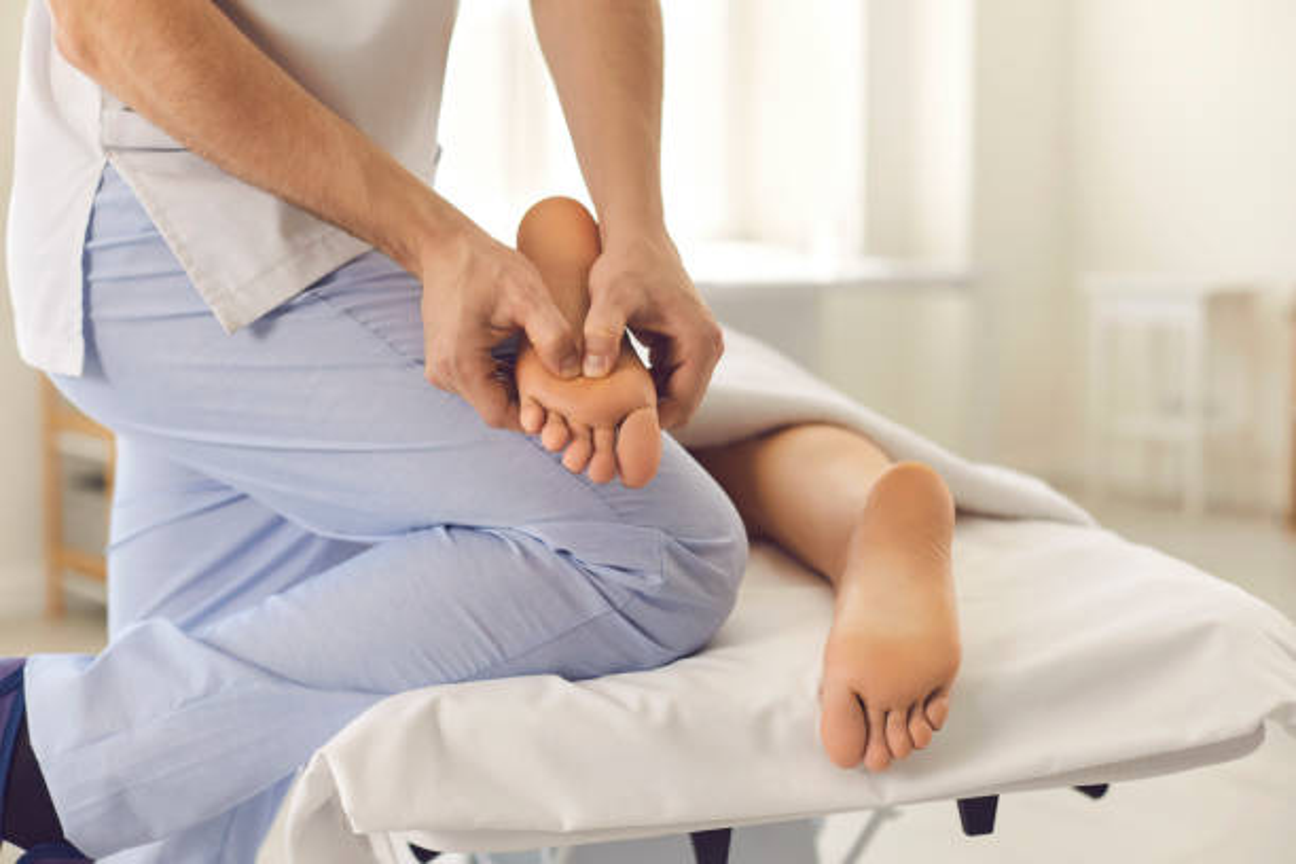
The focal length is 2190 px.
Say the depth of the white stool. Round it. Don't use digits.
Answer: Fifteen feet
